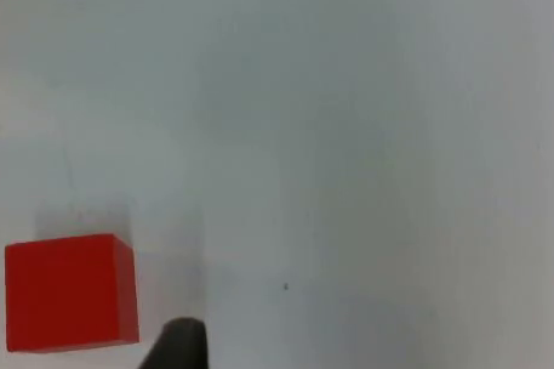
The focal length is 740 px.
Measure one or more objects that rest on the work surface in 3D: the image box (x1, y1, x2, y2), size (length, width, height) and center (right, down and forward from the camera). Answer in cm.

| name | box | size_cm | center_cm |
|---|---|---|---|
| red cube | [5, 234, 139, 352] | [5.2, 4.9, 5.1] | [-9.5, 5.5, 35.0] |

